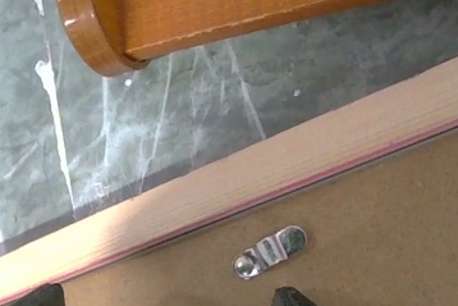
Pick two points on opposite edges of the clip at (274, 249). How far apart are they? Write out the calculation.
Actual span ≈ 2.3 cm
Opposite edges: (234, 271), (305, 233)
Span in pixels = sqrt((305 - 234)^2 + (271 - 233)^2) = 81 px
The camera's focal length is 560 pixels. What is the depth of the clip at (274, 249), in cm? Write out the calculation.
Depth = focal length * actual span / span in pixels = 560 * 2.3 / 81 = 15.9 cm
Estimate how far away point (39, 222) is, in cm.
20.4
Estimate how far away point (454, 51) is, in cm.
15.0
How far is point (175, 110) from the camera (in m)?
0.182
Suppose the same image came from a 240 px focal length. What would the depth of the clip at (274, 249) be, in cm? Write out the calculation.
Depth = focal length * actual span / span in pixels = 240 * 2.3 / 81 = 6.8 cm
